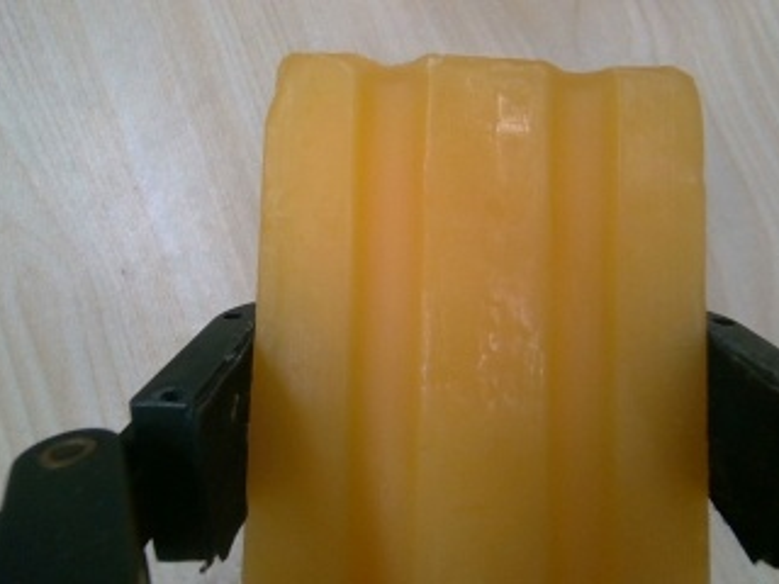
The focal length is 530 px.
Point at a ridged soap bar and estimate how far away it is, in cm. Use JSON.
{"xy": [478, 395], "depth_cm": 6.6}
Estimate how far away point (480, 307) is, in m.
0.066
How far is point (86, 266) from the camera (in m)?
0.143
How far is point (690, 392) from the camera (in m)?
0.070
